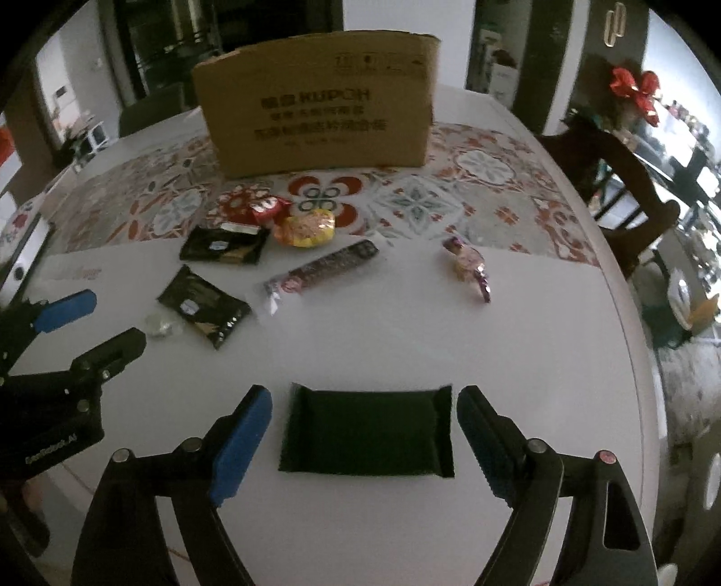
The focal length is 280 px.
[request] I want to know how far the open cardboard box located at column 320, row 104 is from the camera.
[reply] 0.202 m
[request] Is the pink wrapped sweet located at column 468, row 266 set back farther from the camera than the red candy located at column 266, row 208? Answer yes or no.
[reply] no
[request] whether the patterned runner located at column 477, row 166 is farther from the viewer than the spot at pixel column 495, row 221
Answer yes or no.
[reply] yes
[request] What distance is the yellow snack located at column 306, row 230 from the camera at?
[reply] 0.201 m
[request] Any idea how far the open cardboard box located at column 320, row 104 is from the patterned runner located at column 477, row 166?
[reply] 0.193 m
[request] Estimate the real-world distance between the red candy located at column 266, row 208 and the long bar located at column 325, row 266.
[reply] 0.084 m
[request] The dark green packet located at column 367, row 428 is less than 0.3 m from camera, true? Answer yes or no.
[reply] yes
